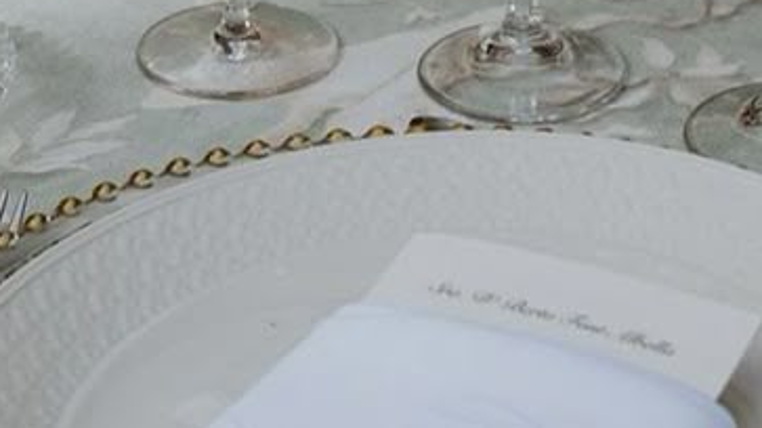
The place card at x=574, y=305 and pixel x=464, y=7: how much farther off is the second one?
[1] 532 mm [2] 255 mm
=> 2
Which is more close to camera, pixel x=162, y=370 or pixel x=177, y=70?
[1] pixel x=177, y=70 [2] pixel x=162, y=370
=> 2
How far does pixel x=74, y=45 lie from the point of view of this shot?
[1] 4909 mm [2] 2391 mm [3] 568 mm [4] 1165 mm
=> 4
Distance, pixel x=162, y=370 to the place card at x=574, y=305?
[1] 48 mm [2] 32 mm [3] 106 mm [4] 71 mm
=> 3
